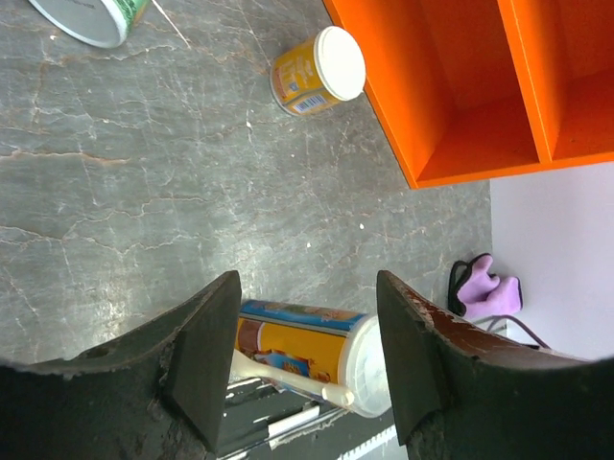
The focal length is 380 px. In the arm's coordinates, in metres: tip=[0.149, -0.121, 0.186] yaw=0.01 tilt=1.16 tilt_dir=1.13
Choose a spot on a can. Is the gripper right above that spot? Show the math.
Can: pixel (320, 74)
Going straight down, the gripper lands at: (135, 272)
Offset right in the image ≈ 0.128 m
Offset up in the image ≈ 0.175 m
Image right, in the arm's axes = (cos(yaw), sin(yaw)) = (cos(0.01), sin(0.01)) = (1.000, 0.010)
Image up, in the arm's axes = (-sin(yaw), cos(yaw)) = (-0.010, 1.000)
Move = offset right * image right + offset up * image up = 0.128 * (1.000, 0.010) + 0.175 * (-0.010, 1.000) = (0.126, 0.176) m
New position = tip + move = (0.149, -0.121) + (0.126, 0.176) = (0.275, 0.055) m
Length of the move = sqrt(0.126^2 + 0.176^2) = 0.216 m
Lined up (within 0.02 m)? 0.216 >= 0.02, so no
